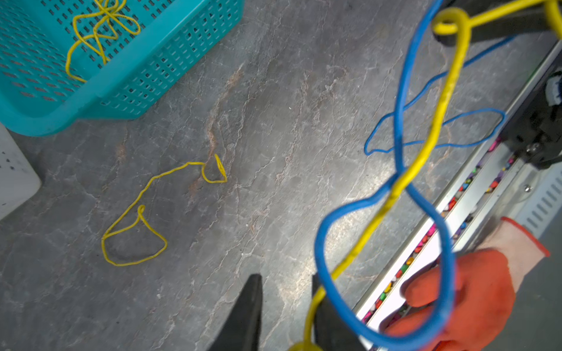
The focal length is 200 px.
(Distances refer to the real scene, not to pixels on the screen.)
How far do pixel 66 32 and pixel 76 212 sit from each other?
21.1 cm

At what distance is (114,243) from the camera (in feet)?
0.820

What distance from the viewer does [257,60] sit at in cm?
25.9

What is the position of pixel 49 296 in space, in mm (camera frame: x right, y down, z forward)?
(-279, 136, 247)

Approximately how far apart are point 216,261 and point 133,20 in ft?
0.976

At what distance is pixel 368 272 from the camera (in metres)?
0.255

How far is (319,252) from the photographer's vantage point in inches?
2.68

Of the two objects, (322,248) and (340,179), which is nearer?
(322,248)

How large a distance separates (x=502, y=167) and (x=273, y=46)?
341 mm

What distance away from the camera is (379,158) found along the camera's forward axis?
0.847 feet

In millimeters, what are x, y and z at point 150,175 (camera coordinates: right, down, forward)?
(-163, 0, 253)

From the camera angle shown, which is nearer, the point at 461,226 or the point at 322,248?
the point at 322,248

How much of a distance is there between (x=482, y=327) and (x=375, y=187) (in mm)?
187

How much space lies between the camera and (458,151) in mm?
261

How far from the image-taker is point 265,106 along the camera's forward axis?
0.844 ft

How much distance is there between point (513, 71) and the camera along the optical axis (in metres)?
0.266
